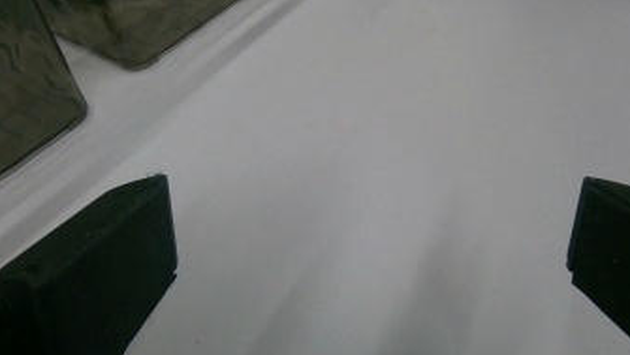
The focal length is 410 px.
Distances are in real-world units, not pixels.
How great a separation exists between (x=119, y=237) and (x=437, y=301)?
110mm

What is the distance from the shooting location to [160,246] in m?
0.081

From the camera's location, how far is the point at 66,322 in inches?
2.32

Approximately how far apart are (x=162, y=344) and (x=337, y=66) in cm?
15.3

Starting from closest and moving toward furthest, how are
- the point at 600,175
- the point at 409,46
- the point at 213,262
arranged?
the point at 213,262
the point at 600,175
the point at 409,46

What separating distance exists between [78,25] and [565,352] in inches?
9.77

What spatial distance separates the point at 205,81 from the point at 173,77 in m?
0.016

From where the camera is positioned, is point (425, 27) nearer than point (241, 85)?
No

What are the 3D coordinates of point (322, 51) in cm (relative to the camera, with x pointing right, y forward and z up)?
(0.4, 22.5, 7.0)

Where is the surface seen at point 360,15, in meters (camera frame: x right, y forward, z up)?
(0.028, 0.249, 0.100)

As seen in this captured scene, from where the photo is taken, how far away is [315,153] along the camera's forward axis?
18.1 cm

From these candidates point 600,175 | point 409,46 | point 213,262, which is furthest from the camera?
point 409,46

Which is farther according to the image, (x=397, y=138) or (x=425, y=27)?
(x=425, y=27)

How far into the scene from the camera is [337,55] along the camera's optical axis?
0.733 ft

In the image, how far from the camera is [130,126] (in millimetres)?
186

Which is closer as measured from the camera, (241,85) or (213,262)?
(213,262)

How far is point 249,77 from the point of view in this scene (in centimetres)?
21.0

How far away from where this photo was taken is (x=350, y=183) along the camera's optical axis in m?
0.172

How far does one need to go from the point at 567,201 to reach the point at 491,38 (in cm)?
12.0

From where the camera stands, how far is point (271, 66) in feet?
0.708

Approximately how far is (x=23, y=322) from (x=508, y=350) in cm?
13.4

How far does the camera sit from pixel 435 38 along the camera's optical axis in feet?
0.780

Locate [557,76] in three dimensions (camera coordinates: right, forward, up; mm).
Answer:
(137, 221, 57)
